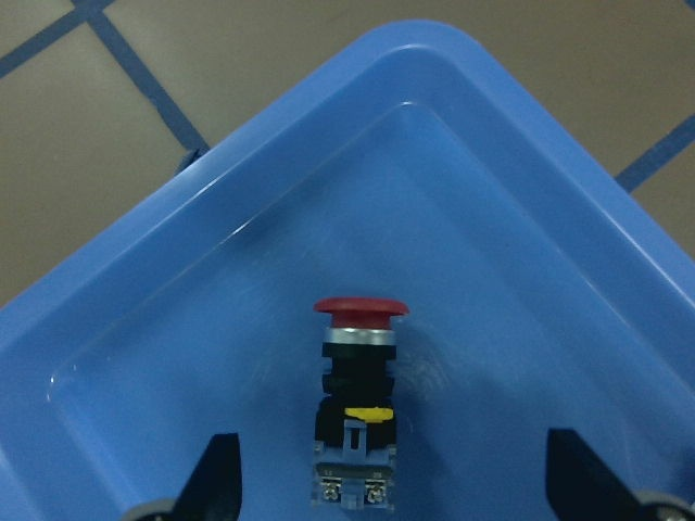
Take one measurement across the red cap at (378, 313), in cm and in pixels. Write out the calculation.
True size ≈ 3.0 cm
Edge pixels: (330, 313), (407, 313)
Size in pixels = 407 − 330 = 77 px
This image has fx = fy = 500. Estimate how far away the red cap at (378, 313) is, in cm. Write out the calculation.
Distance from the camera = focal length × true size / size in pixels = 500 × 3.0 / 77 = 19.5 cm
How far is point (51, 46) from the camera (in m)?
0.254
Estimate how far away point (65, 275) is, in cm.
20.0
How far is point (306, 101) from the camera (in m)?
0.214
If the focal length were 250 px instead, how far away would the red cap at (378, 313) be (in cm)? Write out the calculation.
Distance from the camera = focal length × true size / size in pixels = 250 × 3.0 / 77 = 9.7 cm
